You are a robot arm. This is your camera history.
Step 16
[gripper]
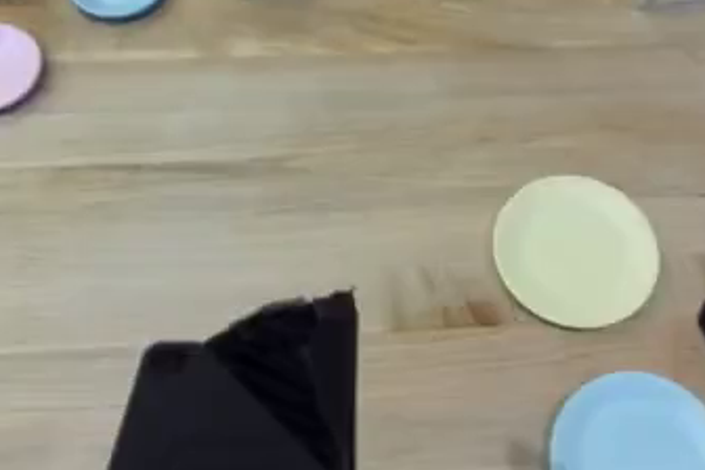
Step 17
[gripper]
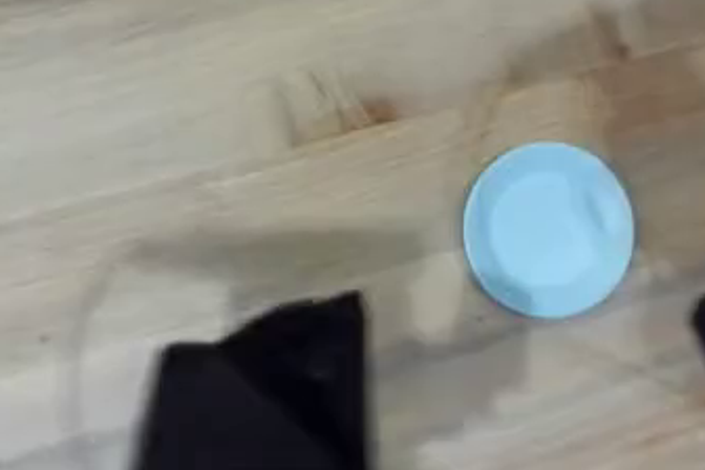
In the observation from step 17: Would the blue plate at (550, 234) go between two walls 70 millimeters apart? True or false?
False
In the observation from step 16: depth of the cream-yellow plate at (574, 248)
About 535 millimeters.
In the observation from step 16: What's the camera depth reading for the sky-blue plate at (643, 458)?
That's 478 millimeters.
